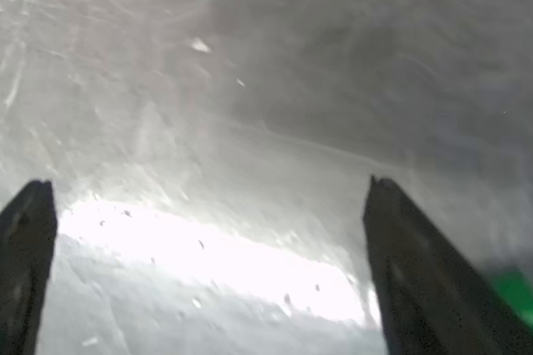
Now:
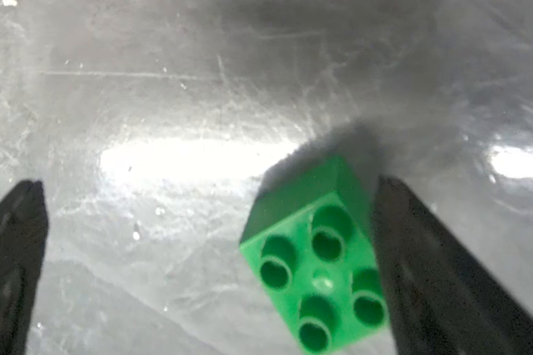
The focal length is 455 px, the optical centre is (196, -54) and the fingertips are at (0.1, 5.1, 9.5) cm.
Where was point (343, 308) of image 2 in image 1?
out of view
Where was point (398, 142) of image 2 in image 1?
out of view
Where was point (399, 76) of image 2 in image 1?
out of view
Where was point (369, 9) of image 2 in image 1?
out of view
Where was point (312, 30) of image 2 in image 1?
[510, 149]
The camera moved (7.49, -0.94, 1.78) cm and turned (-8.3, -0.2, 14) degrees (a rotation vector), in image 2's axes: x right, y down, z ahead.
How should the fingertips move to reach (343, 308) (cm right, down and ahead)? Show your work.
In image 1: out of view, so can't triangulate
Depth by eye ≈ 11.1 cm
Right of the camera ≈ 3.6 cm
Down from the camera ≈ 8.3 cm
Offset = (right, down, depth) - fingertips = (3.6, 8.3, 11.1) - (0.1, 5.1, 9.5) = (3.5, 3.2, 1.6) cm
Is that point where the fingertips would close? no
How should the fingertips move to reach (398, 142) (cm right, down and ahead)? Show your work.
In image 1: out of view, so can't triangulate
Depth by eye ≈ 12.3 cm
Right of the camera ≈ 5.4 cm
Down from the camera ≈ 5.0 cm
Offset = (right, down, depth) - fingertips = (5.4, 5.0, 12.3) - (0.1, 5.1, 9.5) = (5.3, -0.1, 2.8) cm
Is that point where the fingertips would close? no
